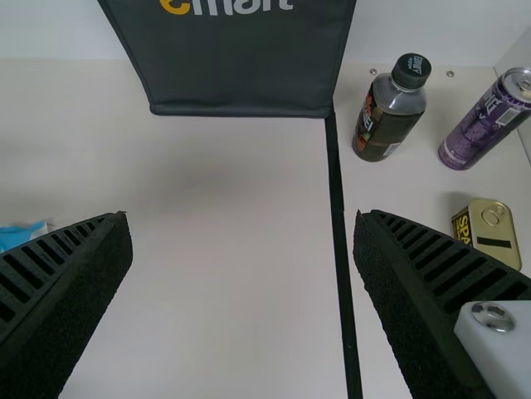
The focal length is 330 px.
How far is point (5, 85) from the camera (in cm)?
56.3
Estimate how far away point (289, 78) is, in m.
0.48
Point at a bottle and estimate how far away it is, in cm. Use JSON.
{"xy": [395, 100], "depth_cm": 39.3}
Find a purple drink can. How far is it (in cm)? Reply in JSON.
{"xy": [504, 107], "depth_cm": 38.3}
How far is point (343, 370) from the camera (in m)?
0.39
